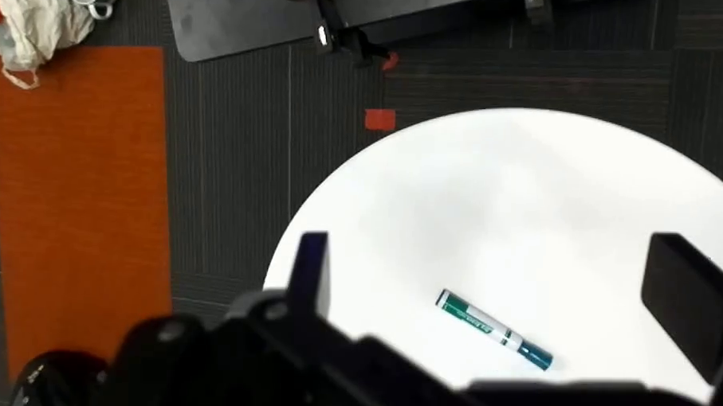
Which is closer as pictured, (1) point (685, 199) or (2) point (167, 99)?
(1) point (685, 199)

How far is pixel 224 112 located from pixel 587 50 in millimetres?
825

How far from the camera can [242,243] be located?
1.451 m

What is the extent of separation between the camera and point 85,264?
5.257 feet

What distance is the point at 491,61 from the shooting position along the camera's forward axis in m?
1.216

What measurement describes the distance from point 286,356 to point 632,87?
1211 mm

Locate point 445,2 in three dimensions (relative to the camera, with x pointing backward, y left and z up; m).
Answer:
(-0.611, -0.090, 0.212)

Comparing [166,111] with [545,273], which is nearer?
[545,273]

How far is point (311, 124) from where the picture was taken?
4.418ft

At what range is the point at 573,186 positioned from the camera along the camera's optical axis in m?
0.576

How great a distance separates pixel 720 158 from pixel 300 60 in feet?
2.940

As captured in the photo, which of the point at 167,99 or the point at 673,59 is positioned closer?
the point at 673,59

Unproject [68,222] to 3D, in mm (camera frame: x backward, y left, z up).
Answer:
(-1593, 786, -52)

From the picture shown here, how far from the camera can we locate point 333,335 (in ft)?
0.345

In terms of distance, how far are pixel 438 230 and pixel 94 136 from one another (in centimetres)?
119.7

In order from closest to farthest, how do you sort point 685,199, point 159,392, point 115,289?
point 159,392
point 685,199
point 115,289

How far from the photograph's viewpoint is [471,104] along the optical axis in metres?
1.242

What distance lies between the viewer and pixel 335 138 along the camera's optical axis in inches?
52.58

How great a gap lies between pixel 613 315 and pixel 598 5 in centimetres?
78.2

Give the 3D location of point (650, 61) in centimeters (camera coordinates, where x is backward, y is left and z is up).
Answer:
(-113.3, -57.1, 27.9)

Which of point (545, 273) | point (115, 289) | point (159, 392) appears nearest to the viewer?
point (159, 392)

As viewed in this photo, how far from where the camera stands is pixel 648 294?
6.21 inches

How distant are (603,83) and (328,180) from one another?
2.518 ft
